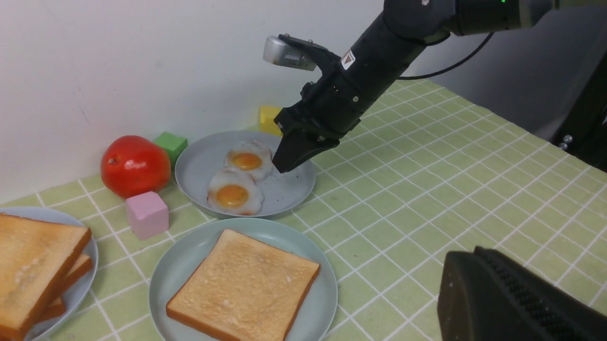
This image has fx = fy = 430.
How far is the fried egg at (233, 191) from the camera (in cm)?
59.9
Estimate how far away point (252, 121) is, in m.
0.737
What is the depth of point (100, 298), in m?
0.438
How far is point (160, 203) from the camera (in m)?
0.508
